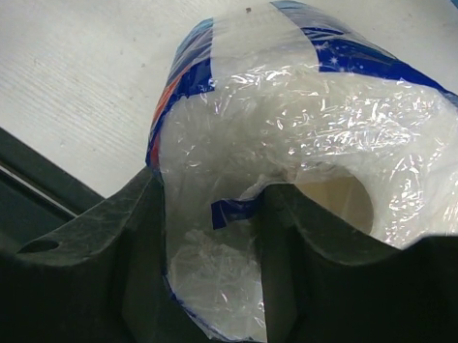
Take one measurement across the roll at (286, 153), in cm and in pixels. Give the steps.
True span ~ 8.1 cm
Edges: (165, 217), (429, 78)
Span in the image = sqrt((429 - 165)**2 + (217 - 78)**2) = 298 px
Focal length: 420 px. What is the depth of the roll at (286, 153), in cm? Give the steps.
Distance = focal length * true span / span in the image = 420 * 8.1 / 298 = 11.4 cm
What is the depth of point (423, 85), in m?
0.11
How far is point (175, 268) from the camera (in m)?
0.12
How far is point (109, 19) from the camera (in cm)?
32.4
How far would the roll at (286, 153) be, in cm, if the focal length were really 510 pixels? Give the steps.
Distance = focal length * true span / span in the image = 510 * 8.1 / 298 = 13.9 cm
